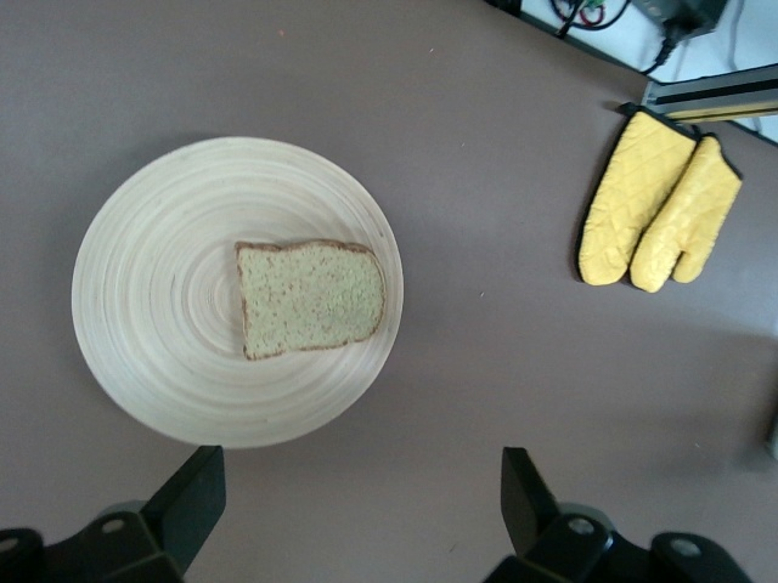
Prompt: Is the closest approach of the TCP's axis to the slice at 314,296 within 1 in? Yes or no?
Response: No

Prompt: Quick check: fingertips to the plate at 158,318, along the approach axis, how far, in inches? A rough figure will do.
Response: Still 11 in.

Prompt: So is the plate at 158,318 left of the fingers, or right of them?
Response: left

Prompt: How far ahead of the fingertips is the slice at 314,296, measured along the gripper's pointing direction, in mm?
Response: Still 313 mm.

